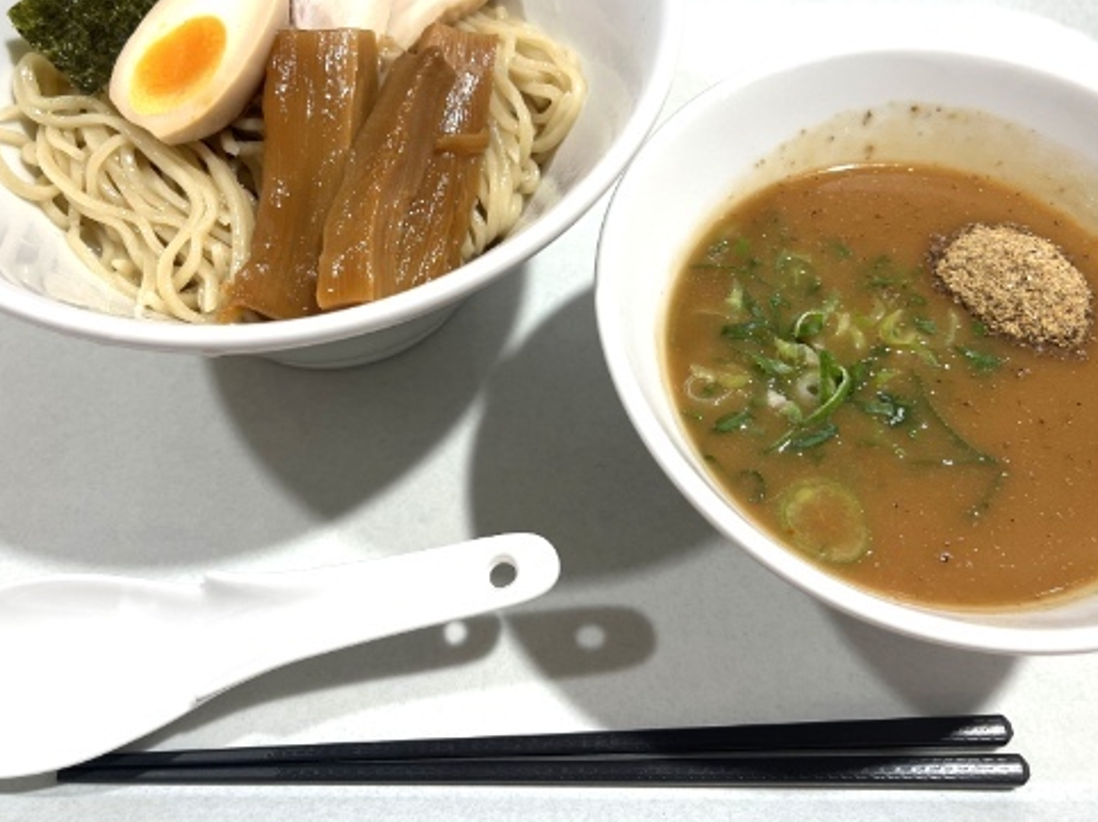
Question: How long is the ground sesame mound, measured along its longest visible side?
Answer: Approximately 3.6 cm.

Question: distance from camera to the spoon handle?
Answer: Approximately 29.2 cm.

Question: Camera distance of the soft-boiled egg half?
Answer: Approximately 32.8 cm.

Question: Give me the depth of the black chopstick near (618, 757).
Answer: Approximately 28.8 cm.

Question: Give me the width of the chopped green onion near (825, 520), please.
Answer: Approximately 1.9 cm.

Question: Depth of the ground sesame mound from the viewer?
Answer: Approximately 30.4 cm.

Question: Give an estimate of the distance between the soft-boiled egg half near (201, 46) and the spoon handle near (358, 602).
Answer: Approximately 13.0 cm.

